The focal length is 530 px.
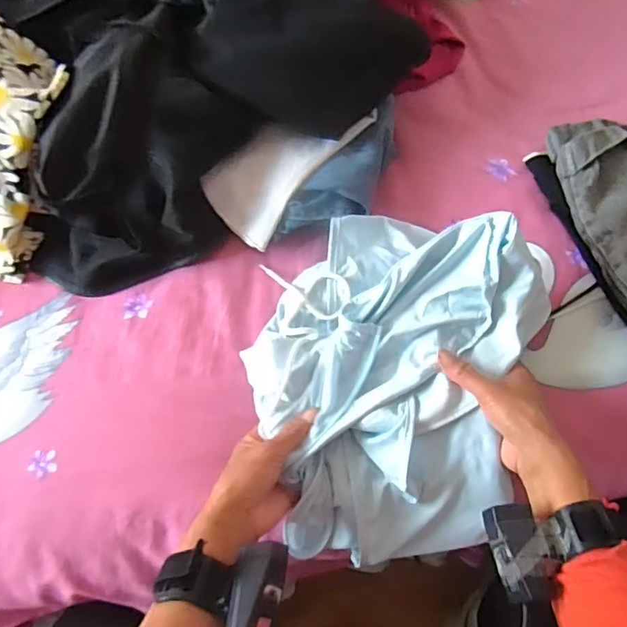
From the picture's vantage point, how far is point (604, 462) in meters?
0.462

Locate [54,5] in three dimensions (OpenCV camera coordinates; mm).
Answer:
(-250, -301, 626)

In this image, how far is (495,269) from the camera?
45.7 centimetres

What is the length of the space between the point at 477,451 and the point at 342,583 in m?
0.588

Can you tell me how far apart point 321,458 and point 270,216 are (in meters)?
0.255

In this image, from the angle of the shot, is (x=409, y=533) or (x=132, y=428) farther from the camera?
(x=132, y=428)

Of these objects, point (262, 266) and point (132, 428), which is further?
point (262, 266)

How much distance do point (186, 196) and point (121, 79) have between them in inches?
4.35

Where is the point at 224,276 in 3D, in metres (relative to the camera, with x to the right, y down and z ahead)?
(-0.087, -0.034, 0.580)

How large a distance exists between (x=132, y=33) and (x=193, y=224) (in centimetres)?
17.9

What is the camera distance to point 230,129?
1.885 ft

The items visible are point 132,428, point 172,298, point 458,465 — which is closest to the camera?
point 458,465

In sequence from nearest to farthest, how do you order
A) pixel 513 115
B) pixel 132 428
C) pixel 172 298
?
pixel 132 428 < pixel 172 298 < pixel 513 115

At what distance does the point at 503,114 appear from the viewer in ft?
2.117

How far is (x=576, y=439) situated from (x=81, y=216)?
21.17 inches

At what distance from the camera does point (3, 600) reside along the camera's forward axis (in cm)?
54.1

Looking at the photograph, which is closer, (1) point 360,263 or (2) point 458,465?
(2) point 458,465

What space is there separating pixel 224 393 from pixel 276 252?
159 millimetres

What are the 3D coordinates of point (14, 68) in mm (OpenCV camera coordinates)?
(-270, -221, 579)

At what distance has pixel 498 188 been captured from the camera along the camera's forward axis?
59.3 centimetres

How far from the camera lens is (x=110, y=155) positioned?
1.837 feet

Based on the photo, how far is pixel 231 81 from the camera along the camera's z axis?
575mm

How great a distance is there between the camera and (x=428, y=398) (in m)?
0.462
